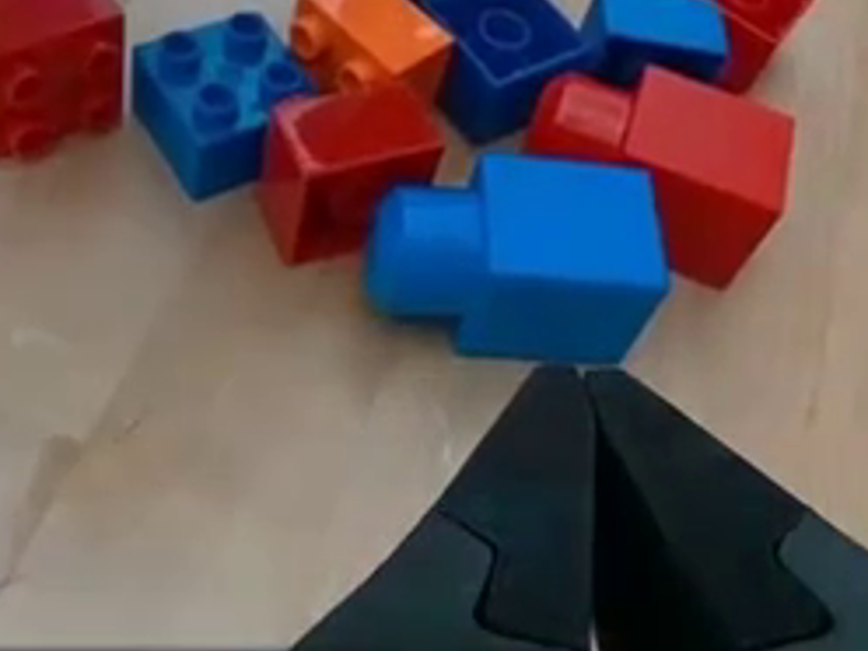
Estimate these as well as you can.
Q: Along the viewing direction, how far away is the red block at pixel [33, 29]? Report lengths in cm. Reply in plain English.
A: Relative to the camera, the red block at pixel [33, 29] sits at a depth of 22.6 cm.
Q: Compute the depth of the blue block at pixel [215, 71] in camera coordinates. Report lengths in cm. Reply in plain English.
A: In camera coordinates, the blue block at pixel [215, 71] has a depth of 24.7 cm.
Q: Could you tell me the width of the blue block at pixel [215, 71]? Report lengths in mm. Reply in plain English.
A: Width-wise, the blue block at pixel [215, 71] comes in at 34 mm.
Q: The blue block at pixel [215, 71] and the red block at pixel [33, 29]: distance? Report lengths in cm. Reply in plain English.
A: From the blue block at pixel [215, 71] to the red block at pixel [33, 29] it is 3.9 cm.
